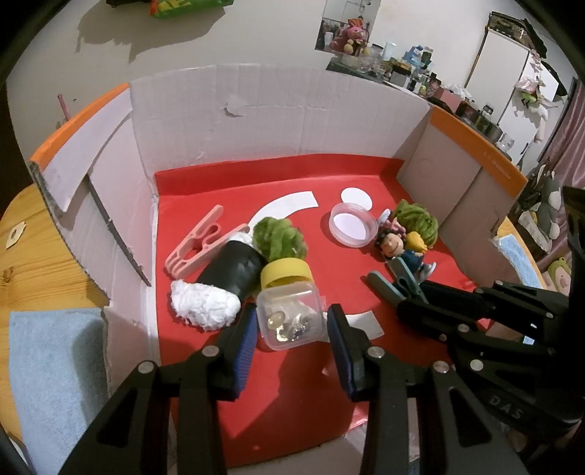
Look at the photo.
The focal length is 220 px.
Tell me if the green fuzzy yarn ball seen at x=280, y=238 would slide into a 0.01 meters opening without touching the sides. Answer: no
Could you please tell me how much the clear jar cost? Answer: Sorry, I can't tell from the photo.
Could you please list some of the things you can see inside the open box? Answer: Pink peg, clear jar, fuzzy green balls, pink ring, small figurines.
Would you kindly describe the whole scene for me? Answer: An open cardboard box with a red bottom holds an assortment of small items, and black gripper fingers reach in from the front. The box rests on a wooden surface with blue-grey cloth nearby. Behind it are a pale wall and a cluttered area with many small objects.
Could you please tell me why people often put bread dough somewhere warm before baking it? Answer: Warmth helps the yeast work faster, so the dough rises well.
